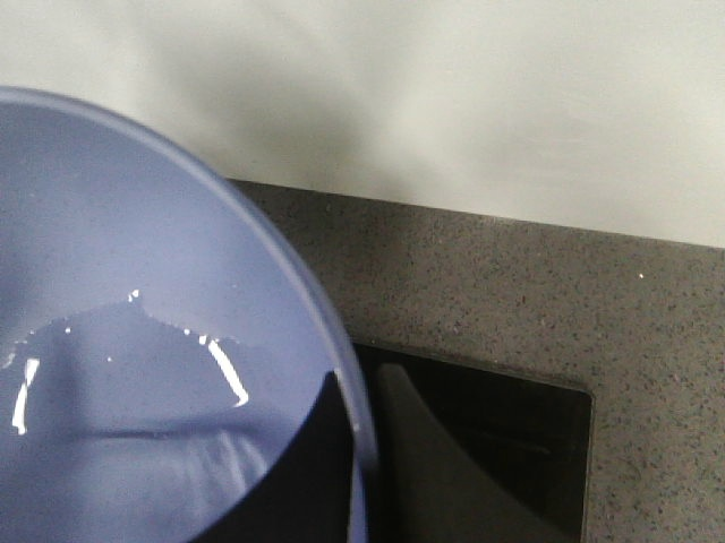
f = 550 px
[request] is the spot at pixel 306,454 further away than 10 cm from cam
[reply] no
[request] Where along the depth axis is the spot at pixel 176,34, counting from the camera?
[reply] ~29.2 cm
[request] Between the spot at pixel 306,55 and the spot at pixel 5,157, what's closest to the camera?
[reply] the spot at pixel 5,157
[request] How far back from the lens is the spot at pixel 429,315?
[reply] ~35.1 cm
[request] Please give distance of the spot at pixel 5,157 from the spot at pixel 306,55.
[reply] ~17.9 cm
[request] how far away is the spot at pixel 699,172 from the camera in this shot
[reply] ~31.8 cm
